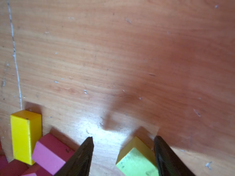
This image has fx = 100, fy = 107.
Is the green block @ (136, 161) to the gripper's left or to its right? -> right
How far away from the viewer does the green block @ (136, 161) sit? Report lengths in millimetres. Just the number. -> 91
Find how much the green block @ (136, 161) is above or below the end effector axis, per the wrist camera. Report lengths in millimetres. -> down: 10
